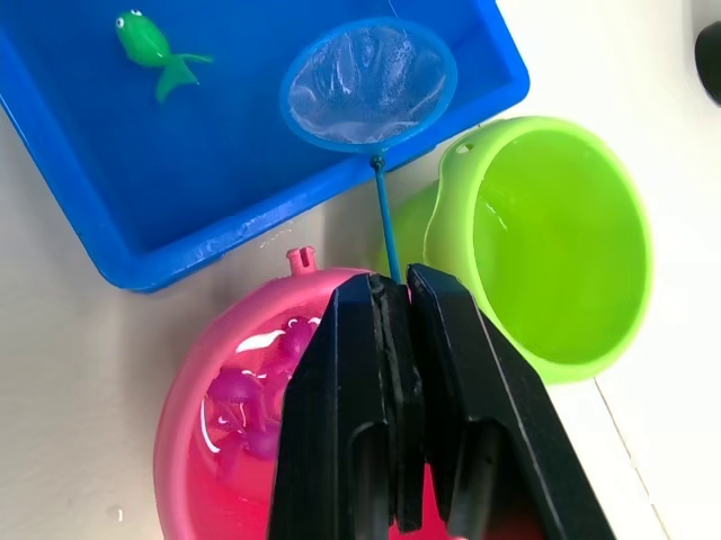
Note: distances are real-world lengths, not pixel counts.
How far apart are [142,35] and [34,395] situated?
0.521 ft

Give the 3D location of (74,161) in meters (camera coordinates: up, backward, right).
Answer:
(0.032, -0.134, -0.088)

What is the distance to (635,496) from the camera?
313 mm

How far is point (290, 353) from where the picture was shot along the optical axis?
0.620ft

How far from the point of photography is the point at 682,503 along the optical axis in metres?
0.333

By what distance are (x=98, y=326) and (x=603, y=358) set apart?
0.220 metres

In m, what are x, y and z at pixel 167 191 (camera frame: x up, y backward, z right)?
(0.034, -0.203, -0.089)

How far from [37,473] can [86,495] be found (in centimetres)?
2.1

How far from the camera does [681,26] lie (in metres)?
0.401

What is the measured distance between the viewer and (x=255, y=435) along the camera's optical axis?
191mm

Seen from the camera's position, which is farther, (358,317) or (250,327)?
(250,327)

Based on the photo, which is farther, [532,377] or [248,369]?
[248,369]

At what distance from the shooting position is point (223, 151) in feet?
0.700

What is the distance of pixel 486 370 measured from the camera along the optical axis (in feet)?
0.202

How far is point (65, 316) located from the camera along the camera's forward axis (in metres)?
0.185

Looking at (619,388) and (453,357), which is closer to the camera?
(453,357)

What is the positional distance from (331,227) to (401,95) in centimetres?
7.8
